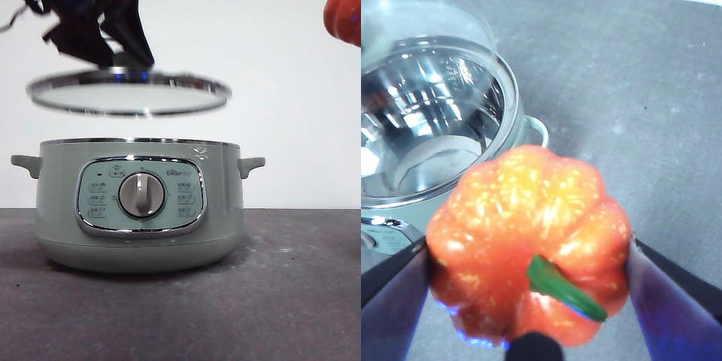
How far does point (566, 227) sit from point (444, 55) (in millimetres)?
365

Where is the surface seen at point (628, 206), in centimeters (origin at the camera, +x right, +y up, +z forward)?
(10.7, -3.3, 42.3)

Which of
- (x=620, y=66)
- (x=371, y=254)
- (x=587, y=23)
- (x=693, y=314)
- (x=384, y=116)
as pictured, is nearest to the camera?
(x=693, y=314)

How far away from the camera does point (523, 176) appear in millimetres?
117

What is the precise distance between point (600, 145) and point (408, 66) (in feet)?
0.891

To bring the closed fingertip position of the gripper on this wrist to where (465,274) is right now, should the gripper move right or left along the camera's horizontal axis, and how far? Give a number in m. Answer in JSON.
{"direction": "left", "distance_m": 0.019}

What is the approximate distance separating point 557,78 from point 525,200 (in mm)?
475

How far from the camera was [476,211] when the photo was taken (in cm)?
11.1

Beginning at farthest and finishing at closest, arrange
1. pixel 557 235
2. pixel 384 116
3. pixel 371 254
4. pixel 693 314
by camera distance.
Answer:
1. pixel 384 116
2. pixel 371 254
3. pixel 557 235
4. pixel 693 314

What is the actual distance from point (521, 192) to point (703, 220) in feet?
1.170

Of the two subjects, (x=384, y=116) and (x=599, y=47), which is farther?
(x=599, y=47)

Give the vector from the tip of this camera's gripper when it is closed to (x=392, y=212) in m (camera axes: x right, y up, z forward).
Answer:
(-0.126, -0.003, 0.161)

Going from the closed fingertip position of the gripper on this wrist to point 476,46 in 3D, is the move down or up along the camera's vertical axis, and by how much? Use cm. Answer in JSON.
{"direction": "up", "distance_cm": 18.3}

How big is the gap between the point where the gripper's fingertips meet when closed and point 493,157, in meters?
0.195

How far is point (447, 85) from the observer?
436 millimetres

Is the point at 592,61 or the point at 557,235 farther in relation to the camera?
the point at 592,61

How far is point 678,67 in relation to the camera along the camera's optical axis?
0.546 metres

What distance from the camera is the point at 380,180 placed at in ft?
1.383

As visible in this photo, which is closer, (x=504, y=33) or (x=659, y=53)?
(x=659, y=53)

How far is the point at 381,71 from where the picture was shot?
411mm

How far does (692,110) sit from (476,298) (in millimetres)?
492

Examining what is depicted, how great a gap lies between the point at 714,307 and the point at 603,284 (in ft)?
0.137

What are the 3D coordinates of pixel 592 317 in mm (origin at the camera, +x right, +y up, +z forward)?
(9, -25, 64)

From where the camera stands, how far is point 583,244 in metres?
0.111

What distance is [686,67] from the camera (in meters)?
0.544

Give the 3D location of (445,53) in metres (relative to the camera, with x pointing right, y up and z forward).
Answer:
(-0.116, 0.155, 0.409)

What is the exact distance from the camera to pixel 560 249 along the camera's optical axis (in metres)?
0.111
